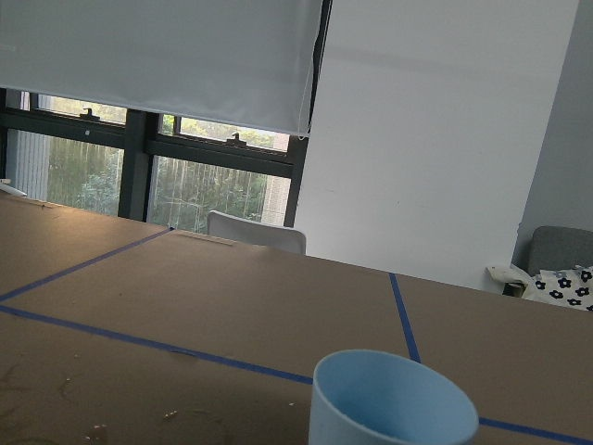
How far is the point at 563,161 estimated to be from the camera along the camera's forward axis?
6.104 feet

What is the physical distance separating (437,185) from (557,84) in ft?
1.928

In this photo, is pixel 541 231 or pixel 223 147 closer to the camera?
pixel 541 231

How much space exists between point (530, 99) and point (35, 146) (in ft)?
8.064

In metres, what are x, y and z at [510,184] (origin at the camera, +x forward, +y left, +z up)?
(1.723, -0.861, 0.145)

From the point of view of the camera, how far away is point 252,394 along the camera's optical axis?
12.80 inches

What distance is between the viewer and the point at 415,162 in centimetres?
174.5

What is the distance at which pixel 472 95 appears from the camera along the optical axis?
1.686m

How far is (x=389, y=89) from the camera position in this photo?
171.4 cm

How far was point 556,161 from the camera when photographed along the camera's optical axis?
73.35 inches

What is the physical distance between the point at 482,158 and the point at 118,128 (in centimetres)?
179.7

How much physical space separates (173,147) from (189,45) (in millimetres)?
504

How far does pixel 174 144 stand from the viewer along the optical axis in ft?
7.238

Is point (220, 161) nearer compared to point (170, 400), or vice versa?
point (170, 400)

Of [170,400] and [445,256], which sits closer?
[170,400]

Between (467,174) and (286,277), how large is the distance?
4.437 feet

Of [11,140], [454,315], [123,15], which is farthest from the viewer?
[11,140]

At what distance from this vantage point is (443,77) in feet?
5.531

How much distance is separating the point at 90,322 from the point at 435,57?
5.429ft

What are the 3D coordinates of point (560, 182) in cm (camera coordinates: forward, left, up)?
(187.5, -115.8, 17.1)

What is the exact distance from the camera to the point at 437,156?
1.732 meters

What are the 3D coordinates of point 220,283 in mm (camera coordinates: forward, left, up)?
(544, 98, -79)

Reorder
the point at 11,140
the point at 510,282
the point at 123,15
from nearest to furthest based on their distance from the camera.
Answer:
1. the point at 510,282
2. the point at 123,15
3. the point at 11,140
